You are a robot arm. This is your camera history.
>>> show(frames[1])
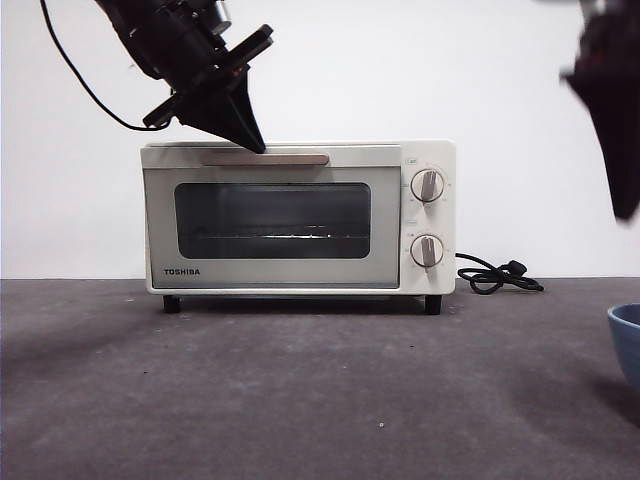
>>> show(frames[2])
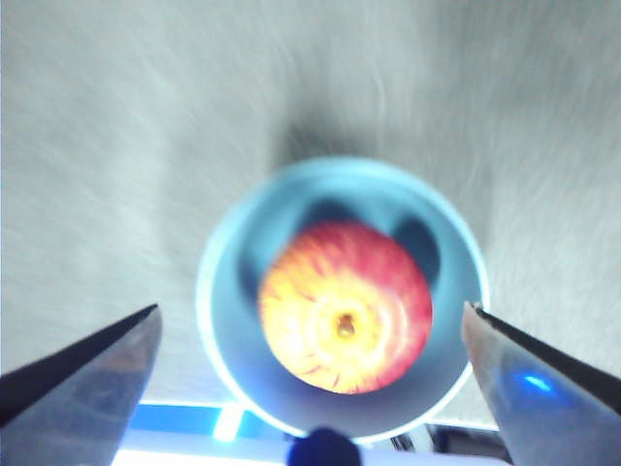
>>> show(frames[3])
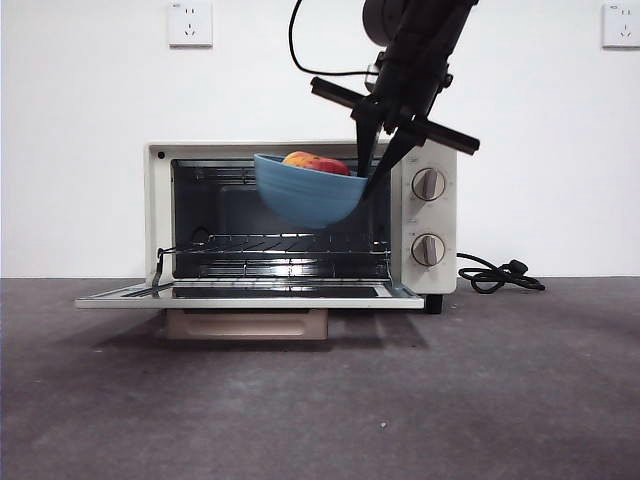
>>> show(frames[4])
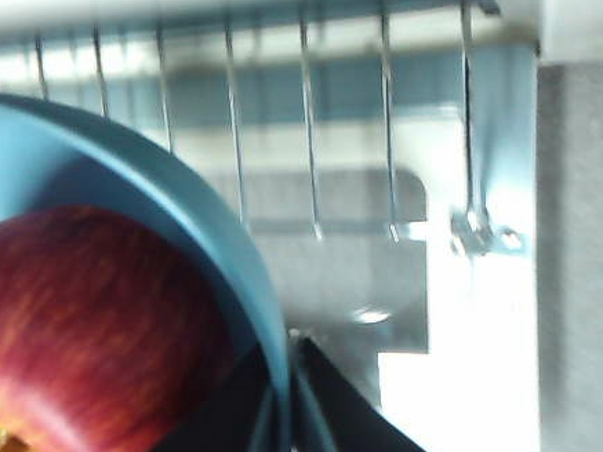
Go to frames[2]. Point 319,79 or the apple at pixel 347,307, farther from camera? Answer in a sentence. Point 319,79, it's more distant.
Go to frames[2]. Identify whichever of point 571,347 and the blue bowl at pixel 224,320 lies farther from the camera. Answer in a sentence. That's point 571,347.
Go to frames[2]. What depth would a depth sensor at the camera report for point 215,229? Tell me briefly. Approximately 243 mm.
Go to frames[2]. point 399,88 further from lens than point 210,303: Yep
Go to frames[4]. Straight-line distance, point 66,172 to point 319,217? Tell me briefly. ~148 mm
